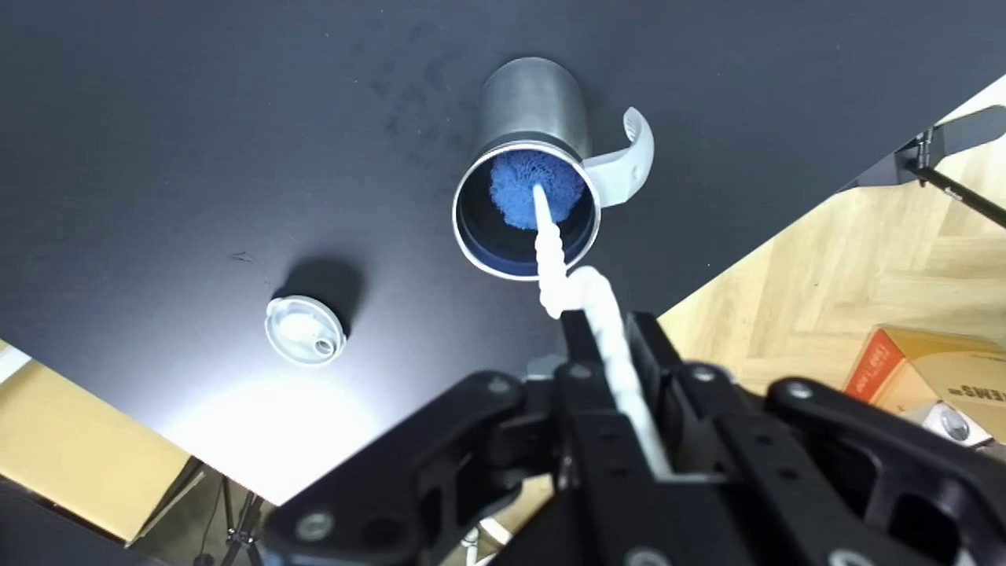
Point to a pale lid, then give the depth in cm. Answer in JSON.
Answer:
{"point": [302, 335], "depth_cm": 64.7}
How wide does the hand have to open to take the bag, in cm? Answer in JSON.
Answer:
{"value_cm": null}
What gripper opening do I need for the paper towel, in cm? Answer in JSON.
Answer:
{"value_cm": null}
